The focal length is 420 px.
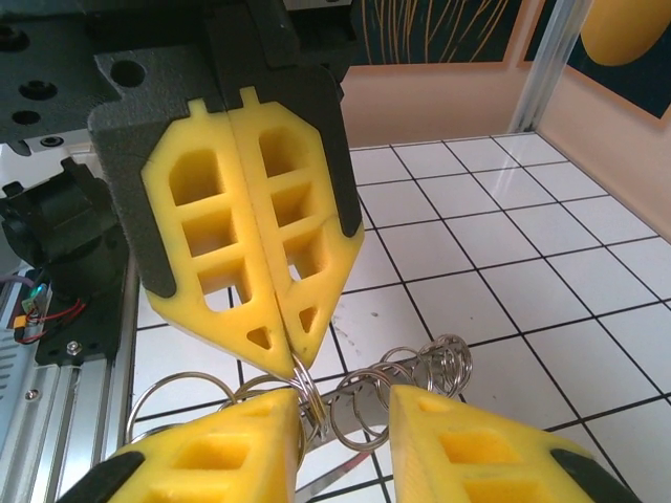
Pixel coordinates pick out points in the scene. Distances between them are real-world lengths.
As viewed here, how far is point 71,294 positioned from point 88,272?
35 mm

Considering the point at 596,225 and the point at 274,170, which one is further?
the point at 596,225

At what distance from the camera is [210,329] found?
0.290ft

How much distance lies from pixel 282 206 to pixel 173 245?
2.7 cm

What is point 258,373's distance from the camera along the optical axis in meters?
0.398

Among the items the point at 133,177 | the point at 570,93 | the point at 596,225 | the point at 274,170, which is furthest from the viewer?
the point at 570,93

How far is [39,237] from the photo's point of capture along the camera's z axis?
34.8 centimetres

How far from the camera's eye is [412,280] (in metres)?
0.499

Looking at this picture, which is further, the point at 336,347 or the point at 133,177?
the point at 336,347

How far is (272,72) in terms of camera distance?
8.9 cm

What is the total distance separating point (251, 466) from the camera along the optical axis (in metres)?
0.061

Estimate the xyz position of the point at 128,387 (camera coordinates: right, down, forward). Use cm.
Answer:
(-19.3, 12.2, 38.3)

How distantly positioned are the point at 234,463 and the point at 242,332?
27mm

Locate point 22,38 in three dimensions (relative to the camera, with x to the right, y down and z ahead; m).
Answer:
(-0.059, -0.041, 0.078)

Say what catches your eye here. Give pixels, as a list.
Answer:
- keyring [364,449]
- small split ring [310,384]

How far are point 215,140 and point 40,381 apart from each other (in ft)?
1.342

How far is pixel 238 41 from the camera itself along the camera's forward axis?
0.282 ft

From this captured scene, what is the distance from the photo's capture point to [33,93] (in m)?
0.089
